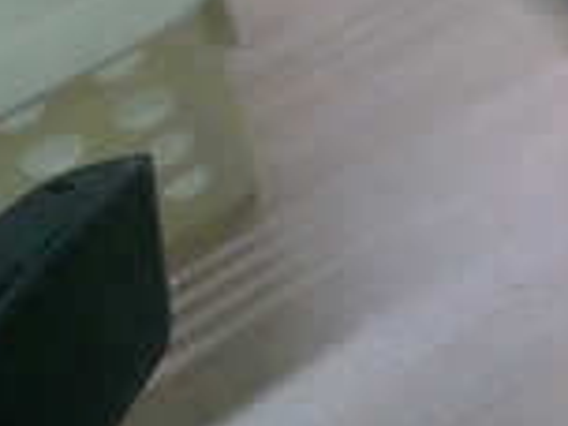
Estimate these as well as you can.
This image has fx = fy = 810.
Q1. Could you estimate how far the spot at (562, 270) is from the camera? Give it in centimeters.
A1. about 17.0 cm

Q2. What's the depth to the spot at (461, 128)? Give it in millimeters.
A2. about 186 mm

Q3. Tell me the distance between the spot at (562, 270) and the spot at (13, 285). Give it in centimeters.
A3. about 12.6 cm

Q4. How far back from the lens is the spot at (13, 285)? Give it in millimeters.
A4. about 74 mm

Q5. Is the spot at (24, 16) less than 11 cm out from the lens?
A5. nope

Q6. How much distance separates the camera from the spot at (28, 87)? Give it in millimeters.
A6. about 103 mm

